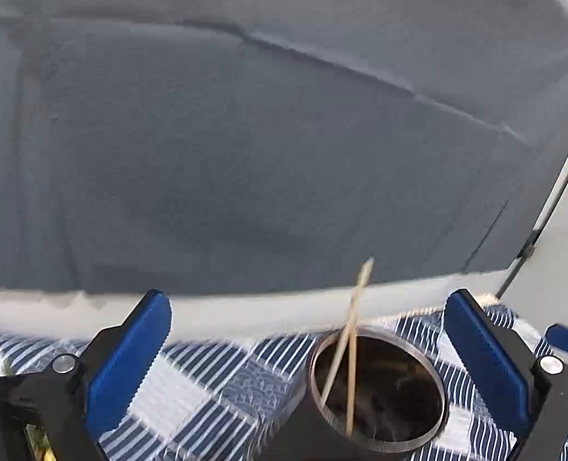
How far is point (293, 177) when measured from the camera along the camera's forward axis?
1.161ft

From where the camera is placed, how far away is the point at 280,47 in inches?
10.44

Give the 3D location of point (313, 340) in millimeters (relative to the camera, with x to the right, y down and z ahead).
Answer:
(37, 142, 420)

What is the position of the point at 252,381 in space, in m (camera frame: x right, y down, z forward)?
(-0.036, 0.166, 0.344)

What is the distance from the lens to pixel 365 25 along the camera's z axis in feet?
0.90

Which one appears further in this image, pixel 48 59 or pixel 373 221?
pixel 373 221

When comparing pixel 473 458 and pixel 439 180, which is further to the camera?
pixel 439 180

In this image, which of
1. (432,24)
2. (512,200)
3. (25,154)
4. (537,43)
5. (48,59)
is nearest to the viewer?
(48,59)

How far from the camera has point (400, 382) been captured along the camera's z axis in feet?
0.77

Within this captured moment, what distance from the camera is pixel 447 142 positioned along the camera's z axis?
1.322ft

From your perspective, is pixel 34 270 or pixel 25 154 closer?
pixel 25 154

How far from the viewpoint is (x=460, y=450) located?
0.30 metres

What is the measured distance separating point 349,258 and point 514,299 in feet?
2.16

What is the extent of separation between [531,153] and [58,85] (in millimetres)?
716

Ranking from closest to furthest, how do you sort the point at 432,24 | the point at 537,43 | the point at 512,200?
the point at 432,24 < the point at 537,43 < the point at 512,200

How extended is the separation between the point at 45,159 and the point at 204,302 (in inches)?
10.20

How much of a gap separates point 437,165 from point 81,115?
0.42 m

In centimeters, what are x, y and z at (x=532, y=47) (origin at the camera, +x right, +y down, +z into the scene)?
(37.7, -27.1, 35.6)

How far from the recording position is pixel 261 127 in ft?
1.01

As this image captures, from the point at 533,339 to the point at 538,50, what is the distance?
1.726 feet

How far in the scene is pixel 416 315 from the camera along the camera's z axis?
19.95 inches

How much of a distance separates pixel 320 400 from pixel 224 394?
180 mm

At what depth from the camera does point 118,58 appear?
0.22m
